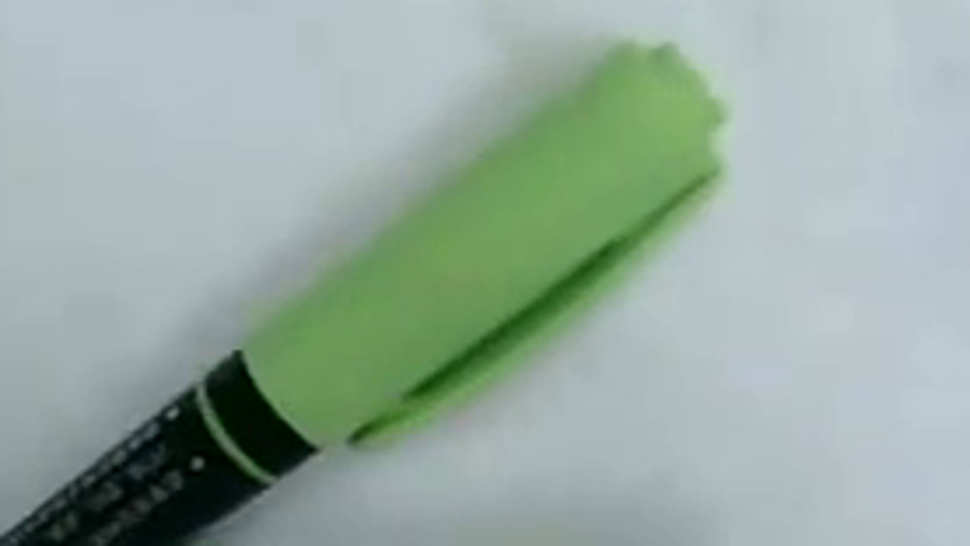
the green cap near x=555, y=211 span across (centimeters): 1.6
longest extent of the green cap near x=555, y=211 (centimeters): 4.4
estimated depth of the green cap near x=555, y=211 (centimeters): 12.6
